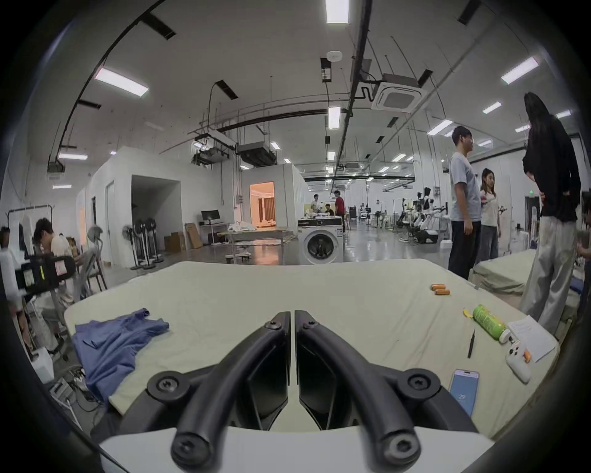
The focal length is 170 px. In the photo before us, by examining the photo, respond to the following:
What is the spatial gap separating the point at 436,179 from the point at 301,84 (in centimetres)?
613.2

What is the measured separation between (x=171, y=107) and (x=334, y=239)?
24.132ft

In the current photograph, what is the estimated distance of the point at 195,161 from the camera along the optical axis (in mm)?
5774

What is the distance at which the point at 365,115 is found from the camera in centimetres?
612.0

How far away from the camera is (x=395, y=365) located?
292 mm

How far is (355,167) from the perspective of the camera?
7937 mm

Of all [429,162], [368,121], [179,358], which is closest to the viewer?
[179,358]

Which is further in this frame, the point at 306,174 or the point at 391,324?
the point at 306,174

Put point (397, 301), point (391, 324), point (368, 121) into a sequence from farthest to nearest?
point (368, 121) > point (397, 301) > point (391, 324)

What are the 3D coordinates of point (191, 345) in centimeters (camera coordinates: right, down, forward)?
(-30.6, 32.1, 39.3)

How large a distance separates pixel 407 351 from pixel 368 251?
3.788 m

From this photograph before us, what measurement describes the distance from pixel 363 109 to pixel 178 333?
834.9cm

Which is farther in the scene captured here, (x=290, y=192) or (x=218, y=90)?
(x=290, y=192)

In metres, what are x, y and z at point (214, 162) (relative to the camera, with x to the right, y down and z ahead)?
(-3.416, -3.114, 6.440)

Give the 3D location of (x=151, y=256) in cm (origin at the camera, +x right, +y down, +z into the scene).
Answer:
(-431.5, 60.0, 405.5)

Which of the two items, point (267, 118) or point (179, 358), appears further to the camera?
point (267, 118)

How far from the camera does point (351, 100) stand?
3.238 meters

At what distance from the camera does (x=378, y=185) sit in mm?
7644

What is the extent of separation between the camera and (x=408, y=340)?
0.362 m

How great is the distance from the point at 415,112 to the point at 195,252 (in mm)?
8430

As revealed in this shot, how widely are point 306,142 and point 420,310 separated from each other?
31.161 ft

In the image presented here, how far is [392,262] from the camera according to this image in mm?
1054
